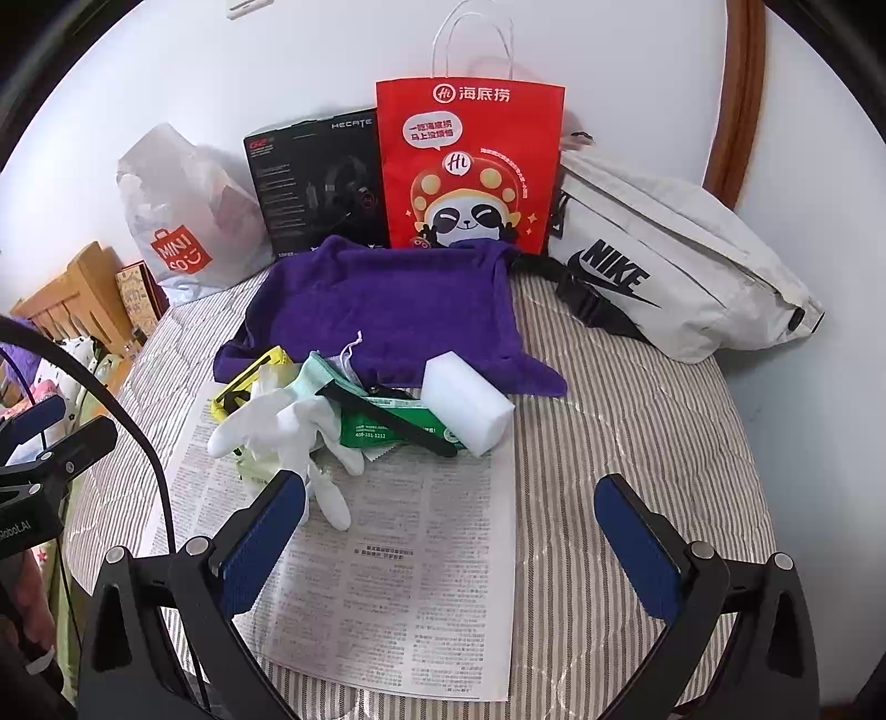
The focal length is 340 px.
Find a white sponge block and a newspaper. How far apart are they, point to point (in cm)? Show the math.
White sponge block: pixel (457, 393), depth ≈ 28.0 cm
Newspaper: pixel (401, 603), depth ≈ 21.5 cm
Offset across the image ≈ 16.4 cm
Depth offset = 28.0 - 21.5 = 6.5 cm
Straight-line distance = √(offset across the image² + depth offset²) = √(16.4² + 6.5²) = 17.6 cm
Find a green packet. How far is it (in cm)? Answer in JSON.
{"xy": [361, 431], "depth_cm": 29.3}
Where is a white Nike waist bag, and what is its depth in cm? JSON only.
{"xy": [659, 246], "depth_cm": 31.5}
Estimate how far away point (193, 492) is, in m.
0.265
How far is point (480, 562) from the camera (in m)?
0.236
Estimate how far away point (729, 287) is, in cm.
26.0
